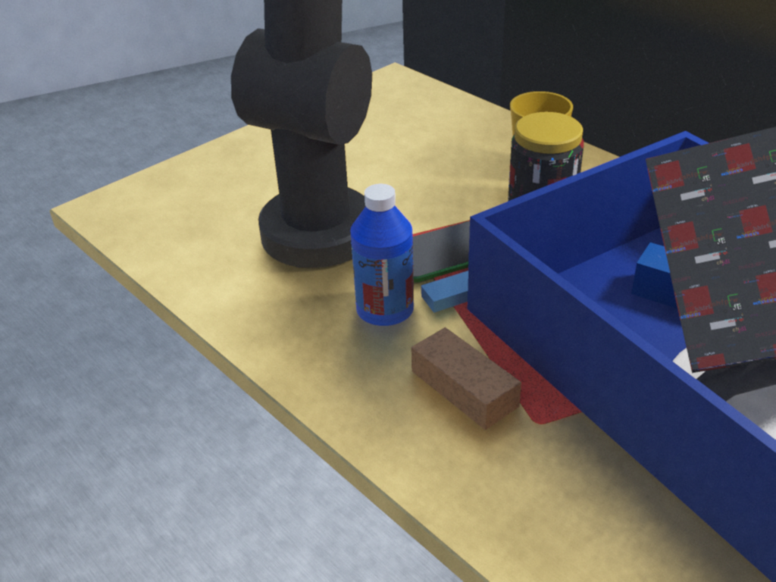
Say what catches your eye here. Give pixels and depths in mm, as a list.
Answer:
- bottle [383,259]: 879 mm
- jar [544,151]: 1002 mm

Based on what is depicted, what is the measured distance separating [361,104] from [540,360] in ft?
1.10

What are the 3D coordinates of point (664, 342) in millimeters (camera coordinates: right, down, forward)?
(280, 53, 892)

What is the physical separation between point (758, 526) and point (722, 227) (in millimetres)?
258

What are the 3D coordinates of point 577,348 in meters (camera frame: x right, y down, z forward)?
(0.171, 0.052, 0.795)

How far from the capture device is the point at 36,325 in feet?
7.95

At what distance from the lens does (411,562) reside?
179.5 centimetres

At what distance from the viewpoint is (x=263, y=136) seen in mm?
1268

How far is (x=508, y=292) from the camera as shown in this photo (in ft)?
2.83

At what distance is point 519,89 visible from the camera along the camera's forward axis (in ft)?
5.45

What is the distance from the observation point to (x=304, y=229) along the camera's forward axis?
101.5cm

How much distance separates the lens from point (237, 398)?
217.8 centimetres

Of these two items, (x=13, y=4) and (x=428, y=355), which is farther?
(x=13, y=4)

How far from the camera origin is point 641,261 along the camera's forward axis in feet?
3.05

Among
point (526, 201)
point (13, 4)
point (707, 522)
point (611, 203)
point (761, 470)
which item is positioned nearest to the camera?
point (761, 470)

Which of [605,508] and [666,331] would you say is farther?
[666,331]

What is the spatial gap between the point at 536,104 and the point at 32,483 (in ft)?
4.83

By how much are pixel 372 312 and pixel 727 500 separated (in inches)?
15.48
